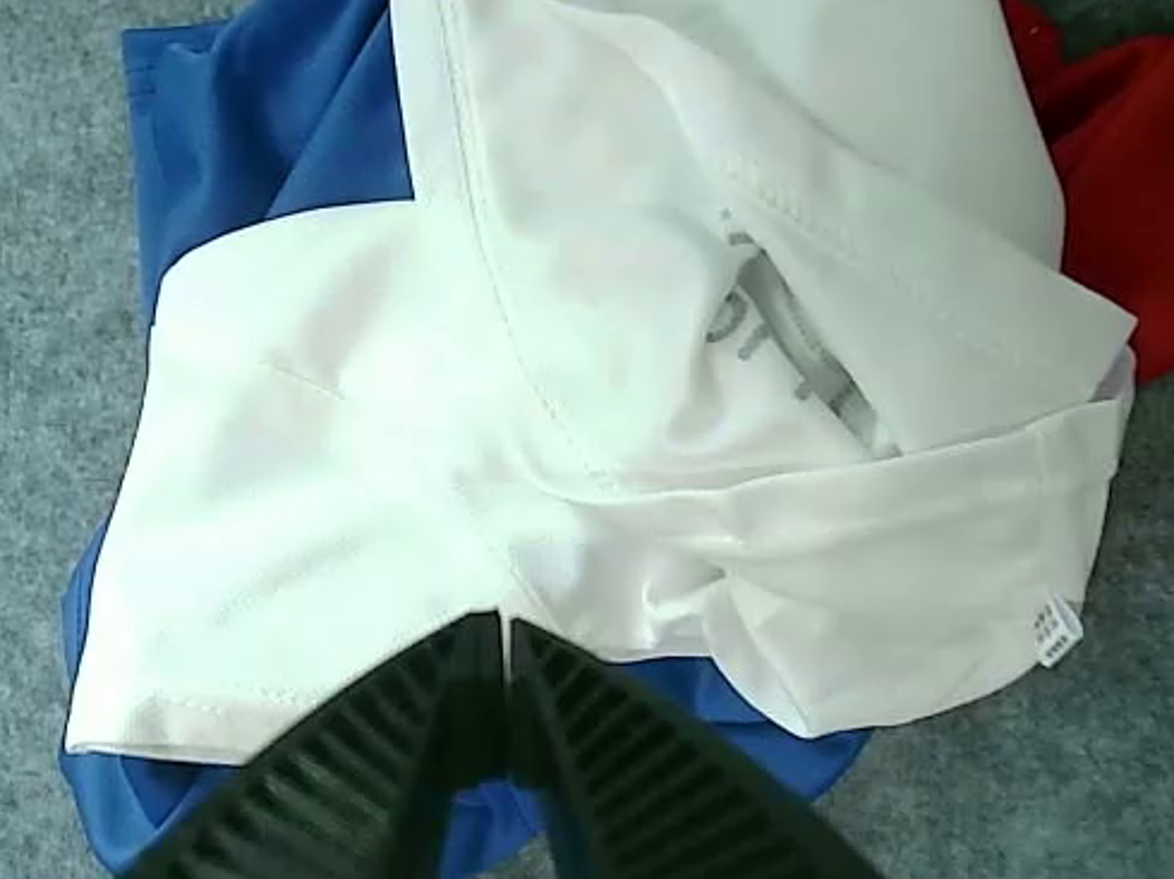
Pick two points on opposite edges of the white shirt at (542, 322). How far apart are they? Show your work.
Physical size ≈ 20.9 cm
Endpoints: (156, 322), (1129, 322)
Size in pixels = 1129 - 156 = 973 px
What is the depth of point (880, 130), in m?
0.207
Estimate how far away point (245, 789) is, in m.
0.098
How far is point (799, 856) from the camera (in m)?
0.090
